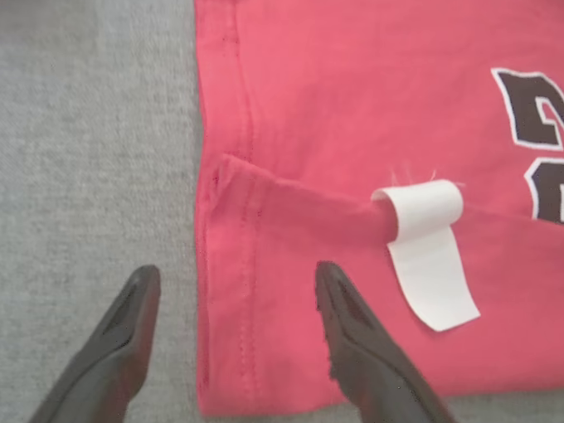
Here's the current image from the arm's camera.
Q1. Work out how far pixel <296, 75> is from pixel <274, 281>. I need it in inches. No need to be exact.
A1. 4

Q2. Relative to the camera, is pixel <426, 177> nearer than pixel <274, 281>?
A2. No

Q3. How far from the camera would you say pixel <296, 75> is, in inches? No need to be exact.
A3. 7

